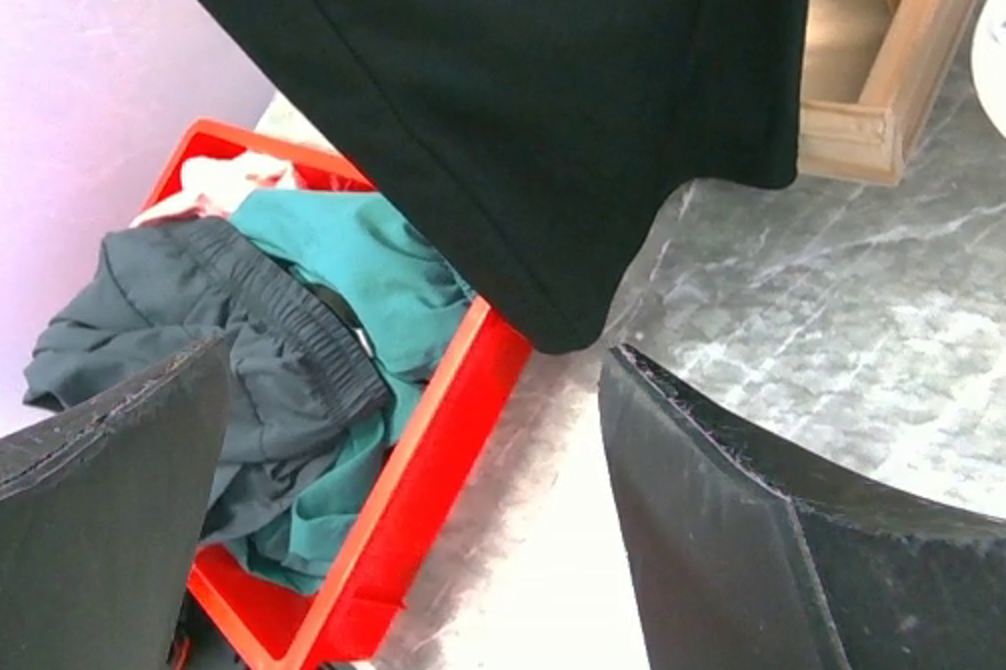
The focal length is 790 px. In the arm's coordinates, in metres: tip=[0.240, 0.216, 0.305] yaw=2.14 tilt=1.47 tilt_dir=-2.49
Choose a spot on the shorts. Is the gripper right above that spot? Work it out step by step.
Shorts: pixel (523, 29)
Spot straight below the gripper: (836, 586)
Error right in the image: about -0.022 m
Error up in the image: about 0.192 m
Image right, in the arm's axes = (cos(yaw), sin(yaw)) = (cos(2.14), sin(2.14)) = (-0.539, 0.842)
Image up, in the arm's axes = (-sin(yaw), cos(yaw)) = (-0.842, -0.539)
Move = error right * image right + error up * image up = -0.022 * (-0.539, 0.842) + 0.192 * (-0.842, -0.539) = (-0.150, -0.122) m
Goal = tip + move = (0.240, 0.216) + (-0.150, -0.122) = (0.090, 0.094) m
Distance to move = sqrt((-0.150)^2 + (-0.122)^2) = 0.193 m
Lined up (within 0.02 m)? 0.193 >= 0.02, so no
